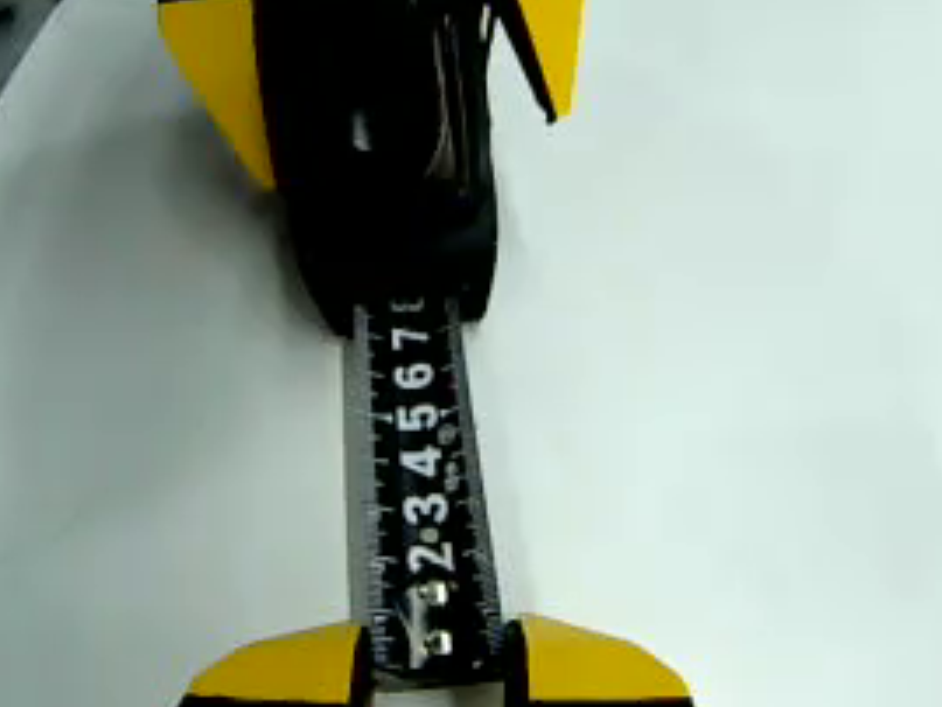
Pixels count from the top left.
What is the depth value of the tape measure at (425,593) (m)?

0.119

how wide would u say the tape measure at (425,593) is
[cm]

2.3

